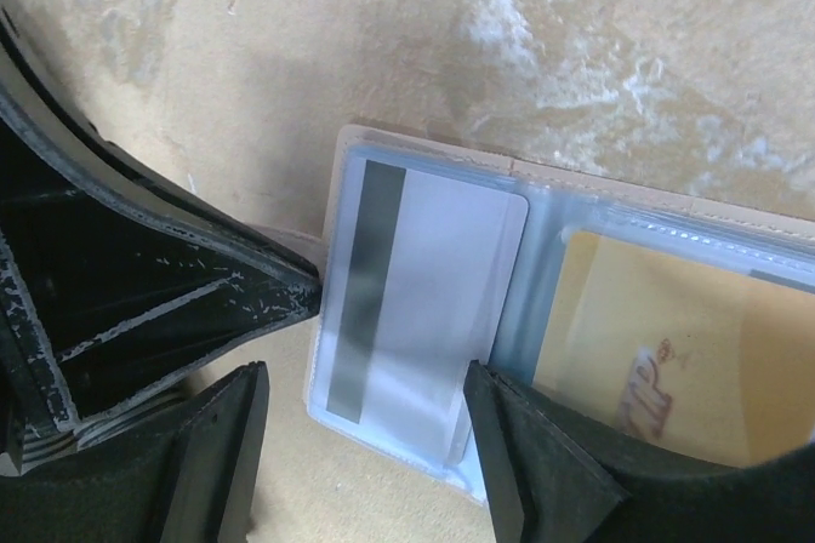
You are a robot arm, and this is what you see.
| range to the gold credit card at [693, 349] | 12.1 cm |
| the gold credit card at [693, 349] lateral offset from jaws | 7.6 cm to the right |
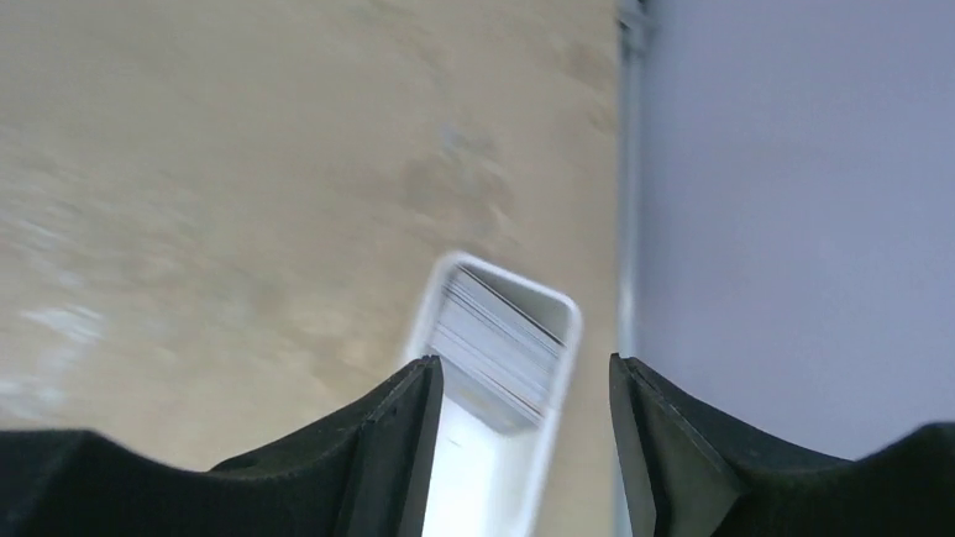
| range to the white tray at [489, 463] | 35.8 cm |
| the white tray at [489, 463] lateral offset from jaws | 2.6 cm to the left |
